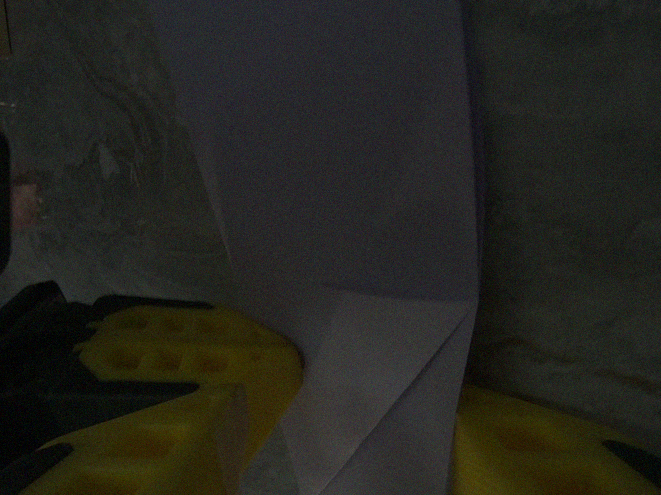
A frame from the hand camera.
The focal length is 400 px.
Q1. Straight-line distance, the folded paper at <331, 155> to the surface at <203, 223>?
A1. 72 mm

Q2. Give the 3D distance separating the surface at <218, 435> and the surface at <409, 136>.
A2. 71 mm

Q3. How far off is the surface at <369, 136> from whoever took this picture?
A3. 95 mm

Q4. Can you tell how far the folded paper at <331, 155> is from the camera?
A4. 104 mm

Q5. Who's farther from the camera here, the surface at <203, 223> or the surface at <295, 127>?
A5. the surface at <203, 223>

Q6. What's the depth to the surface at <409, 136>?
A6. 88 mm

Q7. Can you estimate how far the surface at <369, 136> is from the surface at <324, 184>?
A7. 19 mm

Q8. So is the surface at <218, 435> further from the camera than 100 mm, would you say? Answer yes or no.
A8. no

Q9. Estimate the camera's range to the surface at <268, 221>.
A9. 128 mm

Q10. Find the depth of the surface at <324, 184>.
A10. 108 mm

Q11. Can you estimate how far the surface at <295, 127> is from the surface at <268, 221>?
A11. 32 mm

